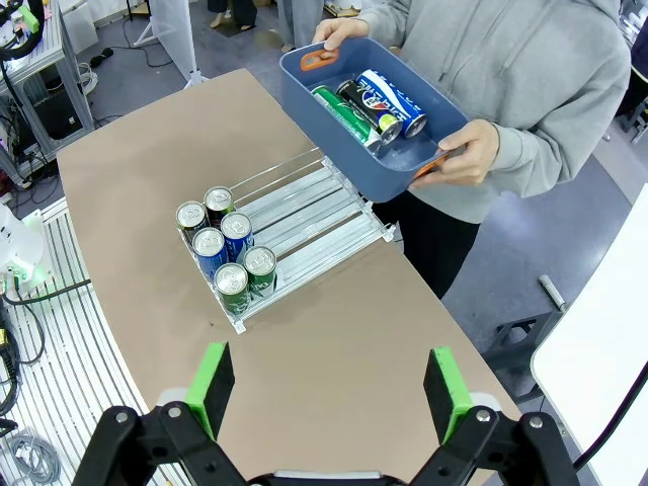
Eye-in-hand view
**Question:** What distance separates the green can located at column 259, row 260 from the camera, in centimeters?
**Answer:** It's roughly 56 centimeters from the lens.

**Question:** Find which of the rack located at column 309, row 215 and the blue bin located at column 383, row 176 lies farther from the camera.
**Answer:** That would be the rack.

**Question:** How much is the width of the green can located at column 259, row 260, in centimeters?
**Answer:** Best guess: 4 centimeters.

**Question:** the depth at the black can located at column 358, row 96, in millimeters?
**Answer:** The camera is 541 millimeters from the black can located at column 358, row 96.

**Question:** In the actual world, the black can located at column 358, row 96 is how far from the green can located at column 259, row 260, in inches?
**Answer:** Approximately 12 inches.

